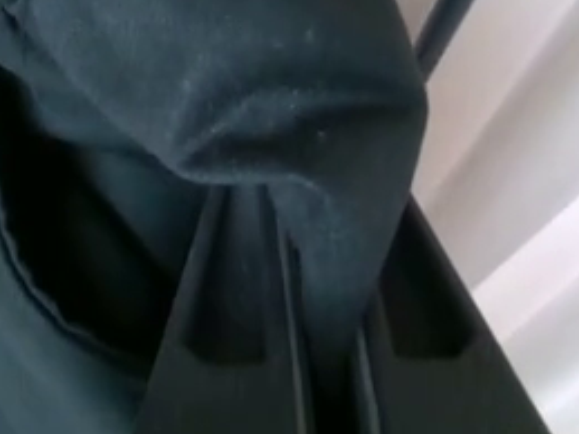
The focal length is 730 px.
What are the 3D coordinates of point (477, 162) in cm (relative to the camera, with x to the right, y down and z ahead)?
(22.5, -6.7, 87.8)

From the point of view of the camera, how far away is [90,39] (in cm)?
12.0

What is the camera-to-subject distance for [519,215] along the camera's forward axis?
2.950 feet

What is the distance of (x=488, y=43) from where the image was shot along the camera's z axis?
0.763 metres

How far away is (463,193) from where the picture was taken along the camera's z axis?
92.6cm

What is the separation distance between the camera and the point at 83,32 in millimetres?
121

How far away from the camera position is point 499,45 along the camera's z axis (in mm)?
755

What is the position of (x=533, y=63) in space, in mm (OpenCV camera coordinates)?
(250, -158, 744)

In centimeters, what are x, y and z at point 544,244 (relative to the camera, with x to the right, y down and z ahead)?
(31.3, 3.3, 91.1)

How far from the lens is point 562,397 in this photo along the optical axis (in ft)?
3.619

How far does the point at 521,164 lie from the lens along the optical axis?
0.844 metres

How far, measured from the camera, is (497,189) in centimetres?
88.8
